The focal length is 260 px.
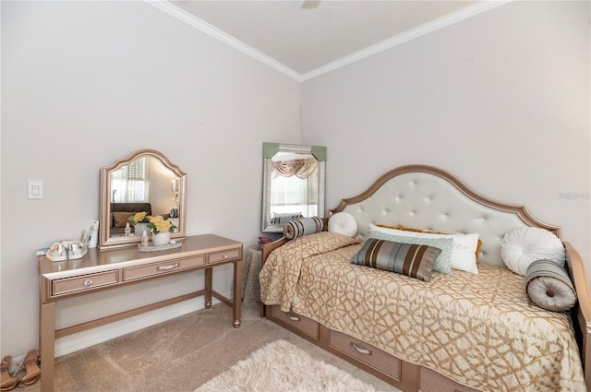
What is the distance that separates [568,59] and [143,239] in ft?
10.6

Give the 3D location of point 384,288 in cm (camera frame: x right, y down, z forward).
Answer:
(54, 56, 160)

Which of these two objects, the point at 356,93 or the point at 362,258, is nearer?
the point at 362,258

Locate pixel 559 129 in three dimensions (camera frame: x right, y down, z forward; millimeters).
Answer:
(1835, -463, 1825)

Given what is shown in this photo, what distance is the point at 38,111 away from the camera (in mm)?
1658

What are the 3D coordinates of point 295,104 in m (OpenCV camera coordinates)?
(-0.01, -1.17, 3.35)

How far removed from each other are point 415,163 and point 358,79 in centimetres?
113

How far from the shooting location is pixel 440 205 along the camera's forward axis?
2.28m

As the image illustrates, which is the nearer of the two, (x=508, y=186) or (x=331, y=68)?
(x=508, y=186)

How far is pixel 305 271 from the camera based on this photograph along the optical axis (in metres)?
2.01

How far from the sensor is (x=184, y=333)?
6.82ft

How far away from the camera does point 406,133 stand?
2.52 metres

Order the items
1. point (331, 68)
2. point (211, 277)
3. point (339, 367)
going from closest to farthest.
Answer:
point (339, 367), point (211, 277), point (331, 68)

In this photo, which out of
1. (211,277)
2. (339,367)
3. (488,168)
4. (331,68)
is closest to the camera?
(339,367)

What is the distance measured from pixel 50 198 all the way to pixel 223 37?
1992 millimetres

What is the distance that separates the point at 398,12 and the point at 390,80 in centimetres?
58

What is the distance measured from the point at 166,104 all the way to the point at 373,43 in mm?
2087

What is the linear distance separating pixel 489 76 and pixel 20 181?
133 inches

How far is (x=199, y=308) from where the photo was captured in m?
2.49

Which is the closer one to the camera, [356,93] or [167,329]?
[167,329]

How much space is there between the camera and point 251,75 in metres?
2.84

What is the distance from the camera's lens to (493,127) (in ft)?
6.77

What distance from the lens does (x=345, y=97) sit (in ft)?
9.77
